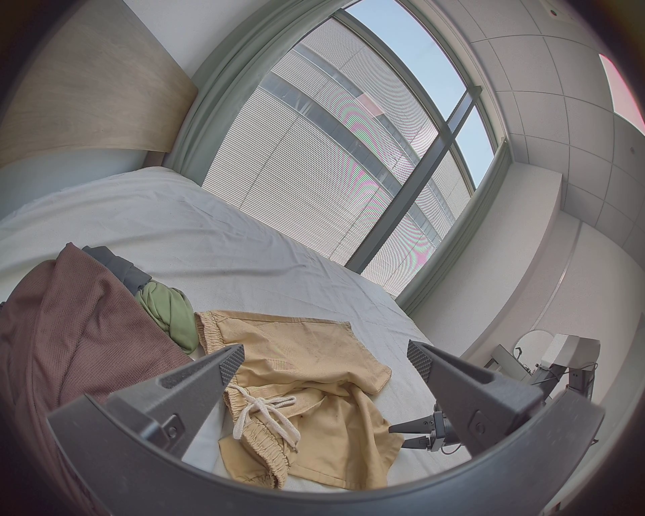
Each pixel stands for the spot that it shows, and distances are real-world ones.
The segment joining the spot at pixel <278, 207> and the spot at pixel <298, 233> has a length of 25 centimetres.
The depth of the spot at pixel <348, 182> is 126 centimetres.
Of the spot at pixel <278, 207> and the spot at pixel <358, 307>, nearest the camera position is the spot at pixel <358, 307>.
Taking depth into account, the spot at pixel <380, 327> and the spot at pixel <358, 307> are 14 centimetres apart.
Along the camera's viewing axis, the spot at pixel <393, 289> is 182 centimetres out.
